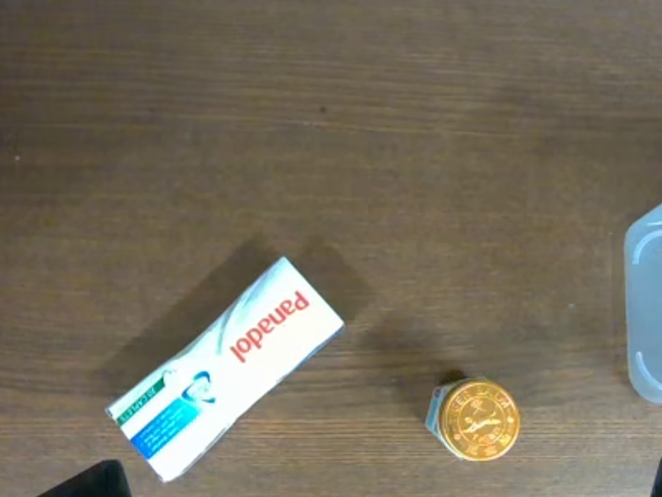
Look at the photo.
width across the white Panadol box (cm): 4.4
